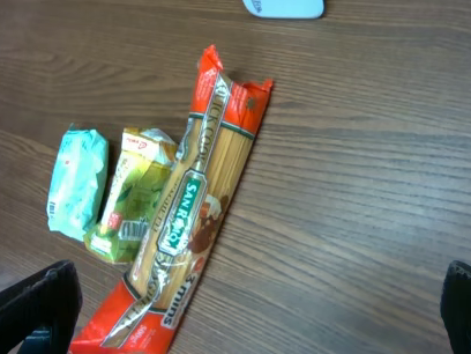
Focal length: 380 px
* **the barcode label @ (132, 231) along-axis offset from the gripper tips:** 23 cm.
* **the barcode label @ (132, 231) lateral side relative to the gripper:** Left.
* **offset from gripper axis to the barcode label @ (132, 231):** 13 cm left / 17 cm down.
